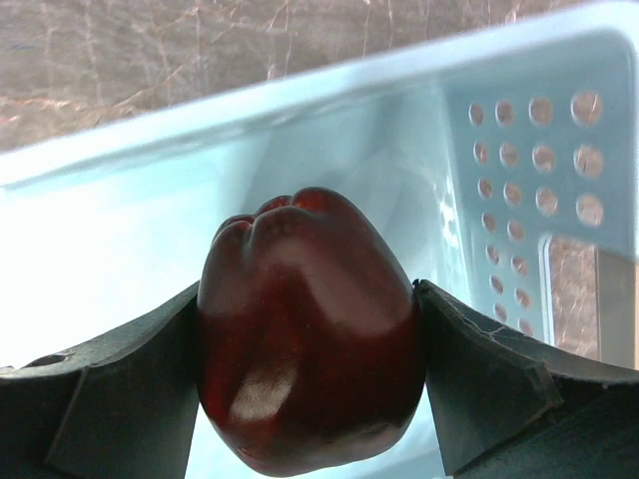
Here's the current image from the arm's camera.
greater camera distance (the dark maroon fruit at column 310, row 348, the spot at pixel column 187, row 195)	spot at pixel column 187, row 195
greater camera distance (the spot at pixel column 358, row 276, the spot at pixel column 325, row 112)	spot at pixel column 325, row 112
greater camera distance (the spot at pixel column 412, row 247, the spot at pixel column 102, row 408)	spot at pixel column 412, row 247
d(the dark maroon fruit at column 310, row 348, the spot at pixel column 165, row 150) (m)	0.094
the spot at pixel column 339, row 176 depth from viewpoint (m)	0.164
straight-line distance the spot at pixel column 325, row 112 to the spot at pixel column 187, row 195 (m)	0.064
